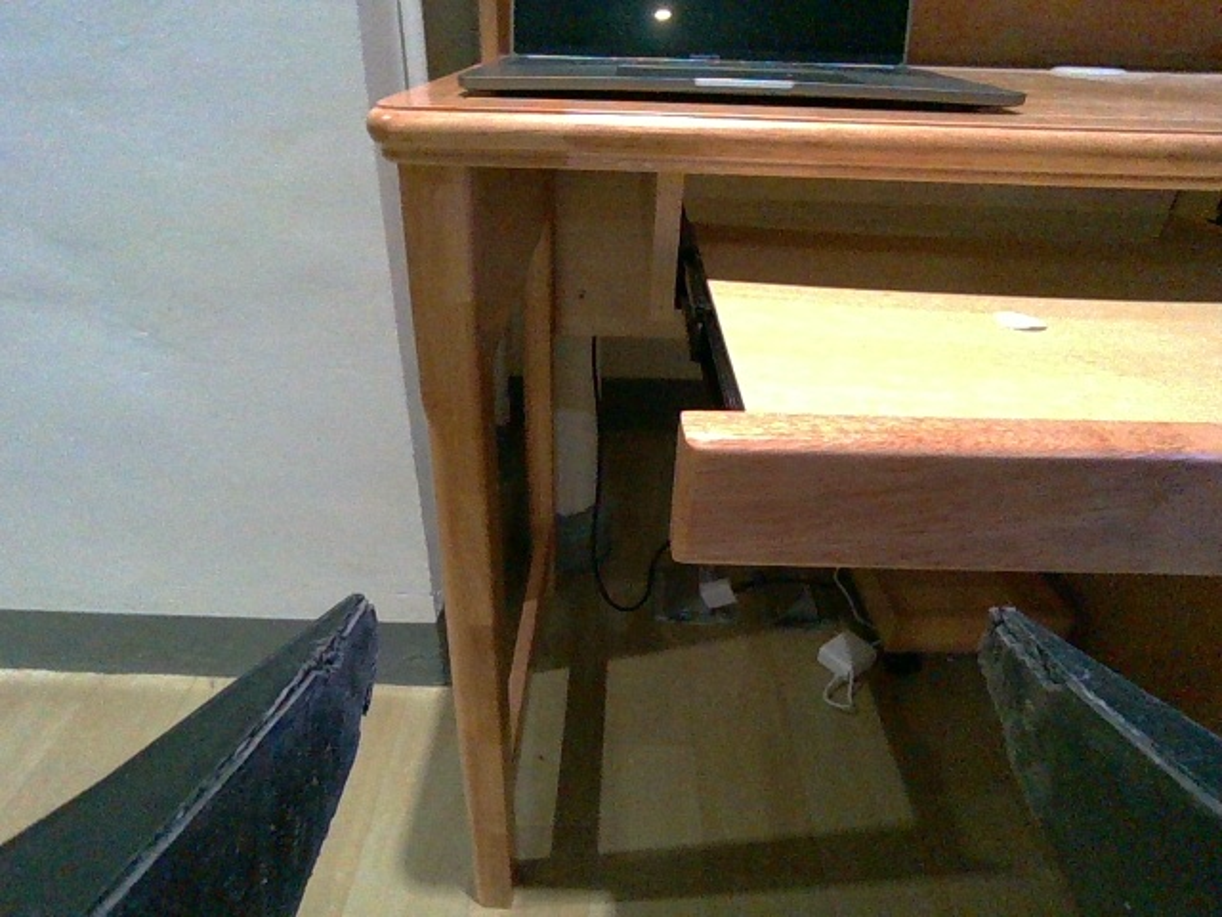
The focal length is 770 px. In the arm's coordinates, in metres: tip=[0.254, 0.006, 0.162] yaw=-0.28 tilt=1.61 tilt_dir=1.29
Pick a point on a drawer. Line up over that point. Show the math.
Drawer: at (930, 425)
Where the gripper would land: (654, 874)
Gap right in the image ~ 0.088 m
Gap up in the image ~ 0.126 m
Image right, in the arm's axes = (cos(yaw), sin(yaw)) = (cos(-0.28), sin(-0.28)) = (0.961, -0.276)
Image up, in the arm's axes = (-sin(yaw), cos(yaw)) = (0.276, 0.961)
Move = gap right * image right + gap up * image up = 0.088 * (0.961, -0.276) + 0.126 * (0.276, 0.961) = (0.119, 0.097) m
Target = tip + move = (0.254, 0.006) + (0.119, 0.097) = (0.373, 0.103) m
Length of the move = sqrt(0.119**2 + 0.097**2) = 0.154 m
Already lined up (within 0.02 m)? 0.154 >= 0.02, so no
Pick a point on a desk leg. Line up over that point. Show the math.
Desk leg: at (472, 220)
Where the gripper would land: (654, 874)
Gap right in the image ~ -0.081 m
Gap up in the image ~ 0.330 m
Image right, in the arm's axes = (cos(yaw), sin(yaw)) = (cos(-0.28), sin(-0.28)) = (0.961, -0.276)
Image up, in the arm's axes = (-sin(yaw), cos(yaw)) = (0.276, 0.961)
Move = gap right * image right + gap up * image up = -0.081 * (0.961, -0.276) + 0.330 * (0.276, 0.961) = (0.013, 0.339) m
Target = tip + move = (0.254, 0.006) + (0.013, 0.339) = (0.267, 0.345) m
Length of the move = sqrt(0.013**2 + 0.339**2) = 0.339 m
Already lined up (within 0.02 m)? 0.339 >= 0.02, so no
